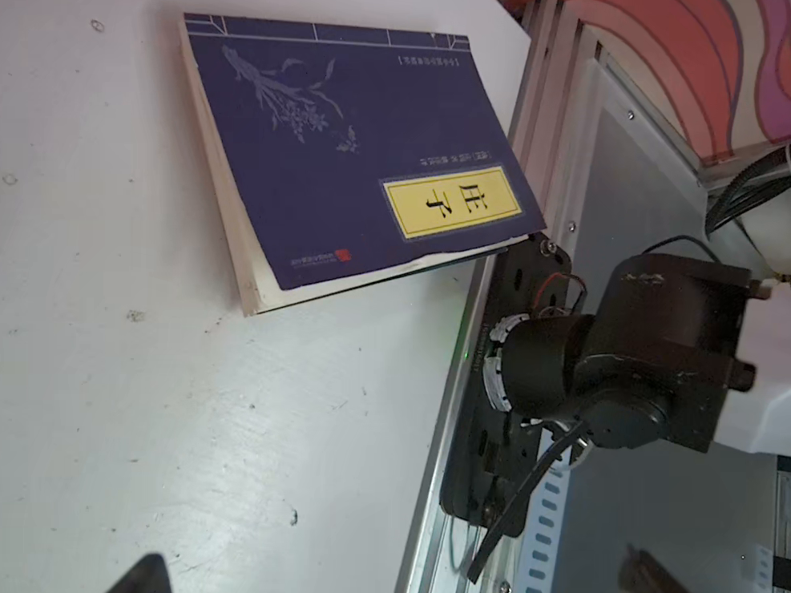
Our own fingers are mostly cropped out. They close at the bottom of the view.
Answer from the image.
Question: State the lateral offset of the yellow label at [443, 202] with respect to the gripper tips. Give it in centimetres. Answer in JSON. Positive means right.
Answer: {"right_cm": 3.0}

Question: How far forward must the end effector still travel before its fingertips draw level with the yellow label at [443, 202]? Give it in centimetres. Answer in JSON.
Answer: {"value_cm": 21.9}

